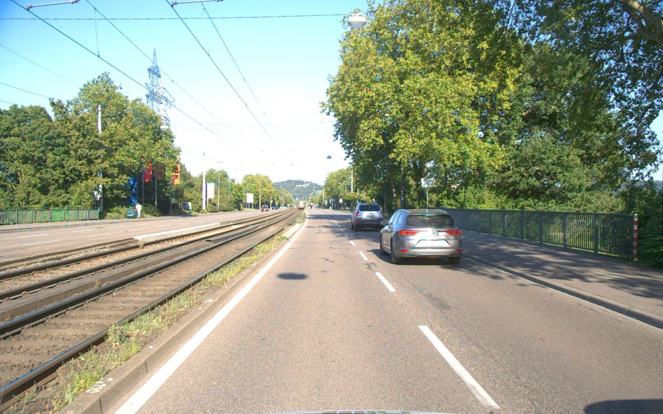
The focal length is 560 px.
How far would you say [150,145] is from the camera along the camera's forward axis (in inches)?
2526

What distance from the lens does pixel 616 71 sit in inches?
803

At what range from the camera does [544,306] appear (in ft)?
28.5

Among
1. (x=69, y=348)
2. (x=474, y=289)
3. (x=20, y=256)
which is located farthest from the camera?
(x=20, y=256)

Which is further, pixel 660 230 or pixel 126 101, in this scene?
pixel 126 101

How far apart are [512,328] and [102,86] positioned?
63.0 m

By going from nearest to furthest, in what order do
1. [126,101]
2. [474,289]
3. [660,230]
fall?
[474,289] < [660,230] < [126,101]

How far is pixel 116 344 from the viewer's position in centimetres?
668

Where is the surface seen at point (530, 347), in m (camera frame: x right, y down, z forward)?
(2.12, 1.51, 6.12)

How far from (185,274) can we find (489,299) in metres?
7.99

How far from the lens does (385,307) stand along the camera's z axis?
855cm

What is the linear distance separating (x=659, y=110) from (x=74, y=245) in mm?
23451

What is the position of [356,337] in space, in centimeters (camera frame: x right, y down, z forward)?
(23, 151, 657)

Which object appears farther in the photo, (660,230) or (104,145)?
(104,145)

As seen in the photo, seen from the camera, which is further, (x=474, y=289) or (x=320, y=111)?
(x=320, y=111)

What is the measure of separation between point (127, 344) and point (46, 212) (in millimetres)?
51079

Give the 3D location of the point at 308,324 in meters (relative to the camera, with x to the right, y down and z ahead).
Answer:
(-0.36, 1.48, 7.15)

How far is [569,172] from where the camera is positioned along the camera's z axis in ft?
157

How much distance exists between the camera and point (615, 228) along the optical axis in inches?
608

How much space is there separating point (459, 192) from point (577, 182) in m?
9.83

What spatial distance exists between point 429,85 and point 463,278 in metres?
33.8

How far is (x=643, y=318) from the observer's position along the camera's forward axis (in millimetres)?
7885

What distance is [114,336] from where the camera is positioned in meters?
6.99
